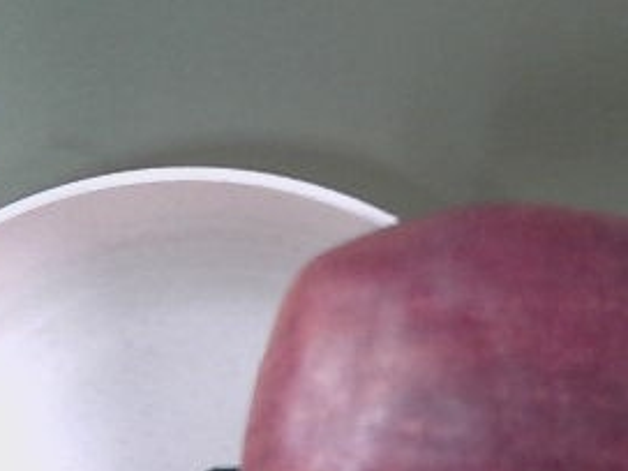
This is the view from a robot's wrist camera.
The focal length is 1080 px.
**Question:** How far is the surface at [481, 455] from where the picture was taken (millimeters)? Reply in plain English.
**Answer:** That's 115 mm.

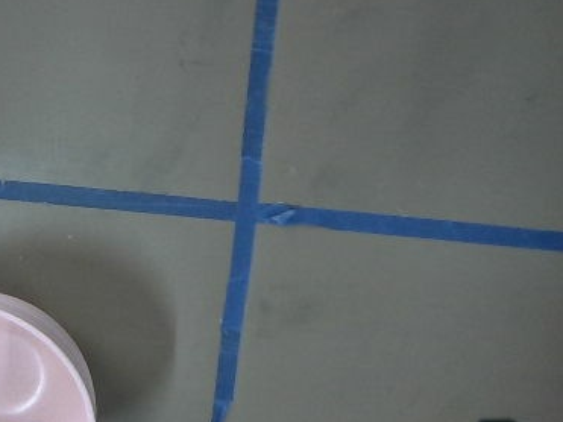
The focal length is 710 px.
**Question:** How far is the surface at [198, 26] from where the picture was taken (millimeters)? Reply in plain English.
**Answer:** That's 312 mm.

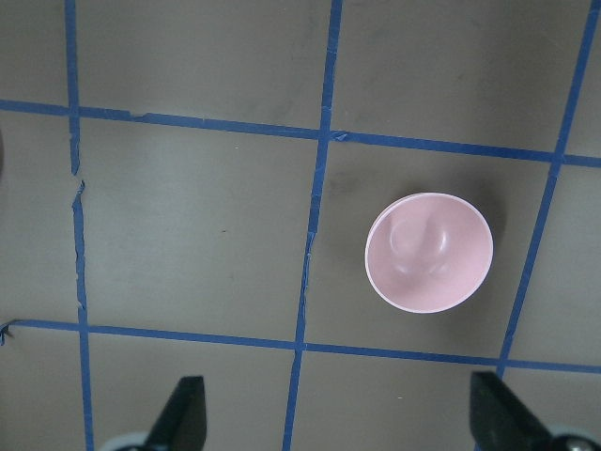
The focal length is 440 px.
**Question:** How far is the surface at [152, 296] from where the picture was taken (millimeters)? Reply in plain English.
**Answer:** That's 477 mm.

